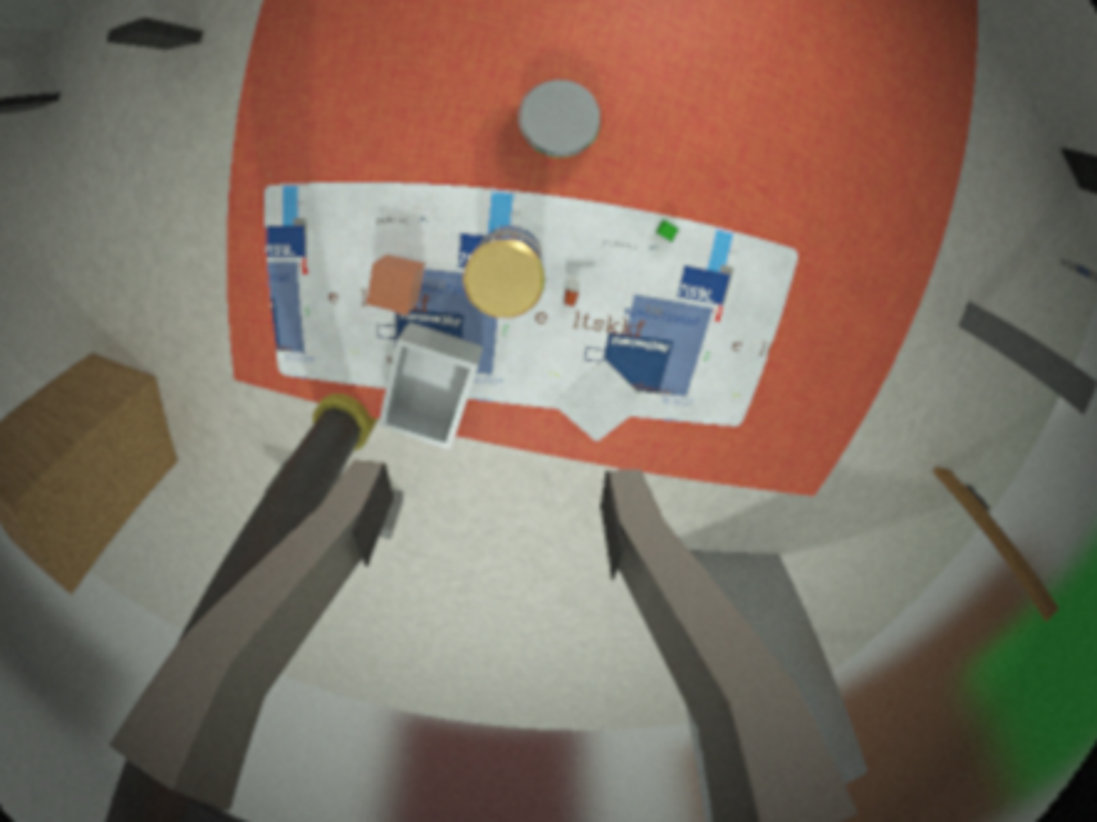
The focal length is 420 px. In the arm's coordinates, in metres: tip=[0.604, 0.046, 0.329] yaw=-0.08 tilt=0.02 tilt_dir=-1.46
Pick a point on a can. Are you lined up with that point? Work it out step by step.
Can: at (506, 273)
Spot straight below the gripper: (521, 264)
Offset right in the picture ≈ -0.013 m
Offset up in the picture ≈ -0.008 m
Picture right, in the arm's axes = (cos(yaw), sin(yaw)) = (cos(-0.08), sin(-0.08)) = (0.997, -0.080)
Picture up, in the arm's axes = (-sin(yaw), cos(yaw)) = (0.080, 0.997)
Move = offset right * picture right + offset up * picture up = -0.013 * (0.997, -0.080) + (-0.008) * (0.080, 0.997) = (-0.014, -0.007) m
New position = tip + move = (0.604, 0.046) + (-0.014, -0.007) = (0.590, 0.039) m
Length of the move = sqrt((-0.014)^2 + (-0.007)^2) = 0.016 m
Lined up (within 0.02 m)? 0.016 < 0.02, so yes
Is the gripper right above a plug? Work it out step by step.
Plug: at (573, 293)
Spot straight below the gripper: (521, 264)
Offset right in the picture ≈ 0.056 m
Offset up in the picture ≈ -0.053 m
Picture right, in the arm's axes = (cos(yaw), sin(yaw)) = (cos(-0.08), sin(-0.08)) = (0.997, -0.080)
Picture up, in the arm's axes = (-sin(yaw), cos(yaw)) = (0.080, 0.997)
Move = offset right * picture right + offset up * picture up = 0.056 * (0.997, -0.080) + (-0.053) * (0.080, 0.997) = (0.052, -0.057) m
New position = tip + move = (0.604, 0.046) + (0.052, -0.057) = (0.656, -0.011) m
Length of the move = sqrt(0.052^2 + (-0.057)^2) = 0.077 m
Lined up (within 0.02 m)? 0.077 >= 0.02, so no
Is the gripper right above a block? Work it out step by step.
Block: at (394, 283)
Spot straight below the gripper: (521, 264)
Offset right in the picture ≈ -0.137 m
Offset up in the picture ≈ -0.033 m
Picture right, in the arm's axes = (cos(yaw), sin(yaw)) = (cos(-0.08), sin(-0.08)) = (0.997, -0.080)
Picture up, in the arm's axes = (-sin(yaw), cos(yaw)) = (0.080, 0.997)
Move = offset right * picture right + offset up * picture up = -0.137 * (0.997, -0.080) + (-0.033) * (0.080, 0.997) = (-0.139, -0.022) m
New position = tip + move = (0.604, 0.046) + (-0.139, -0.022) = (0.465, 0.024) m
Length of the move = sqrt((-0.139)^2 + (-0.022)^2) = 0.141 m
Lined up (within 0.02 m)? 0.141 >= 0.02, so no
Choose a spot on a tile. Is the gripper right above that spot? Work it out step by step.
Tile: at (600, 402)
Spot straight below the gripper: (521, 264)
Offset right in the picture ≈ 0.105 m
Offset up in the picture ≈ -0.202 m
Picture right, in the arm's axes = (cos(yaw), sin(yaw)) = (cos(-0.08), sin(-0.08)) = (0.997, -0.080)
Picture up, in the arm's axes = (-sin(yaw), cos(yaw)) = (0.080, 0.997)
Move = offset right * picture right + offset up * picture up = 0.105 * (0.997, -0.080) + (-0.202) * (0.080, 0.997) = (0.089, -0.210) m
New position = tip + move = (0.604, 0.046) + (0.089, -0.210) = (0.693, -0.164) m
Length of the move = sqrt(0.089^2 + (-0.210)^2) = 0.228 m
Lined up (within 0.02 m)? 0.228 >= 0.02, so no
